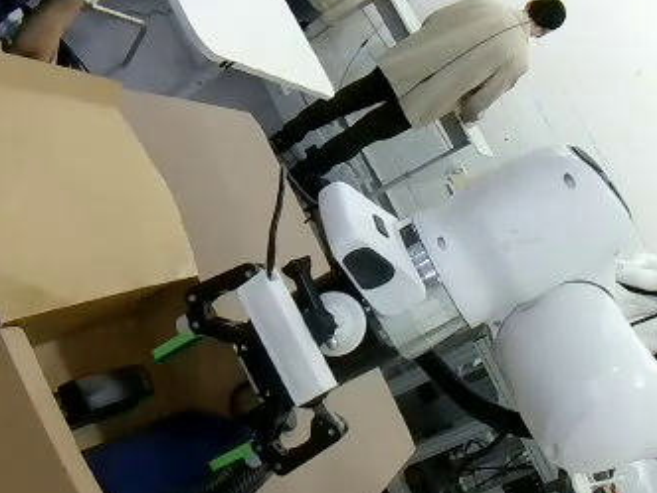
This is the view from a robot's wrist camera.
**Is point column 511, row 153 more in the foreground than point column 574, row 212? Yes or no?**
no

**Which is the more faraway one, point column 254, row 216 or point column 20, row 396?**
point column 254, row 216

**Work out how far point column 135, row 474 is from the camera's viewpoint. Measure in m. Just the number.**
0.490

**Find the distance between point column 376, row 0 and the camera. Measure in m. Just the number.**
3.637

